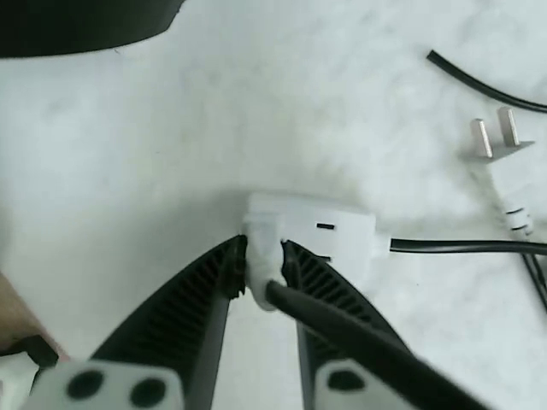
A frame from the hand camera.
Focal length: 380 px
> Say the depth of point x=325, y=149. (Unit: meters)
about 0.157 meters
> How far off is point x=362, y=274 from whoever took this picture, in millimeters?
about 148 millimeters
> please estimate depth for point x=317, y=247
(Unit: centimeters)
about 14.6 centimeters
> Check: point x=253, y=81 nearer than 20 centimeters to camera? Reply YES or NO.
YES
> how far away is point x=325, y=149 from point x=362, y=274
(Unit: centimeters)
about 5.2 centimeters
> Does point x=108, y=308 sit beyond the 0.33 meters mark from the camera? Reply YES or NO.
NO
